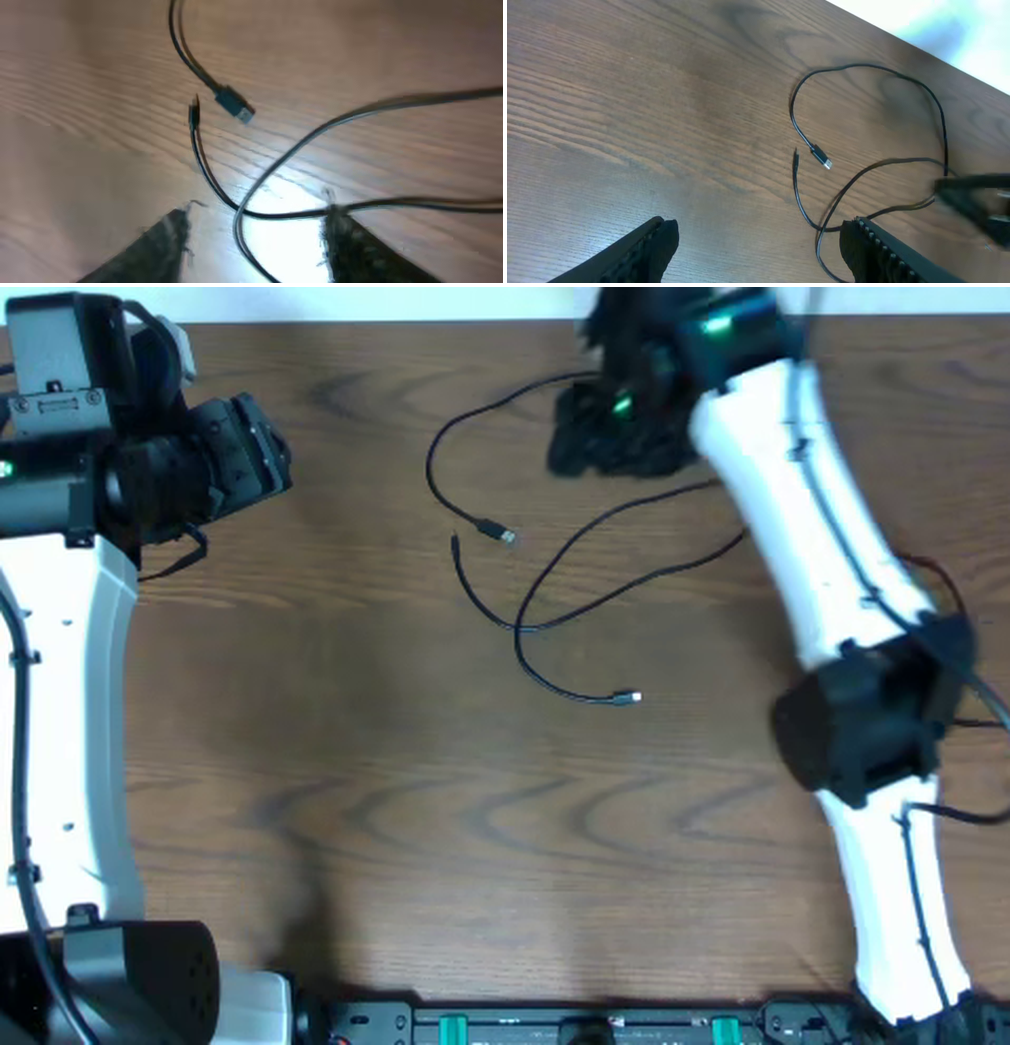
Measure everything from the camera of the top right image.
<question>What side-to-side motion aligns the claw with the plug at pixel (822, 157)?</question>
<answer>Right 98mm</answer>
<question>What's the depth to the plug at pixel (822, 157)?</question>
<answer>About 404mm</answer>
